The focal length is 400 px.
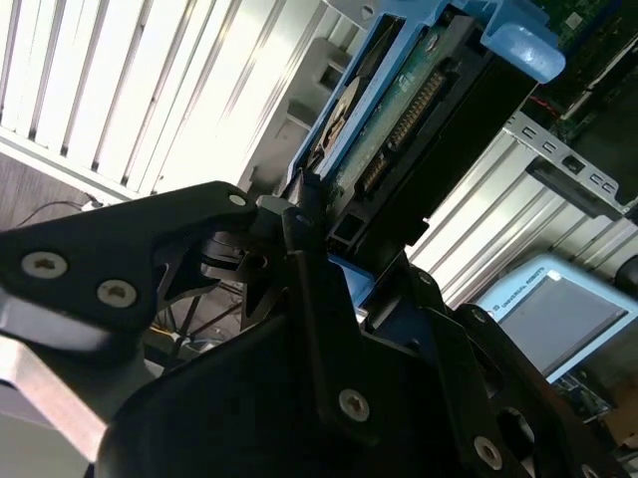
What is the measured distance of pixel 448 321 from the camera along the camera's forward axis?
0.100 m

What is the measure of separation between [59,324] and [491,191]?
0.538 metres

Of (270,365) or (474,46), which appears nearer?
(270,365)

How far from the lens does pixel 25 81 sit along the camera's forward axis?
458mm

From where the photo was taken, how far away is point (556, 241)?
55.8 cm

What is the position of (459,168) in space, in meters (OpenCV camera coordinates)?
(0.041, -0.020, 0.114)

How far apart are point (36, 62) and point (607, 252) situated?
782 millimetres

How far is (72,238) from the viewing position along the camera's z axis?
7.3cm

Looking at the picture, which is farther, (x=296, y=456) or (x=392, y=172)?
(x=392, y=172)

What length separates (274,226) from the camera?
117 millimetres

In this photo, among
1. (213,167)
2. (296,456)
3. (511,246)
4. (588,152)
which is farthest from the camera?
(511,246)

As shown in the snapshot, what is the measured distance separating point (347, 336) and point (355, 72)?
145 mm

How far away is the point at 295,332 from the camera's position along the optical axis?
8.0 centimetres

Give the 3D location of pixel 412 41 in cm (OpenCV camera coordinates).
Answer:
(3.1, -6.4, 12.9)

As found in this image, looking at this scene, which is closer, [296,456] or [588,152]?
[296,456]

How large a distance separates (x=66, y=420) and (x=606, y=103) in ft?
1.807

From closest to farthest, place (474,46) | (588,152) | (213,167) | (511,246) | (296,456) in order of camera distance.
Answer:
1. (296,456)
2. (474,46)
3. (588,152)
4. (213,167)
5. (511,246)

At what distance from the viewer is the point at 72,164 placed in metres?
0.512

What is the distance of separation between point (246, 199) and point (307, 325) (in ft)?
0.159

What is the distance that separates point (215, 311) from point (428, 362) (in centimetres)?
175.5

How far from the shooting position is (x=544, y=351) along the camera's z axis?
0.632 meters

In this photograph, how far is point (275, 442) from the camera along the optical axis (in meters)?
0.061

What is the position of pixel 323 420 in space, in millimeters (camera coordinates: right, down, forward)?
(1, 28, 61)
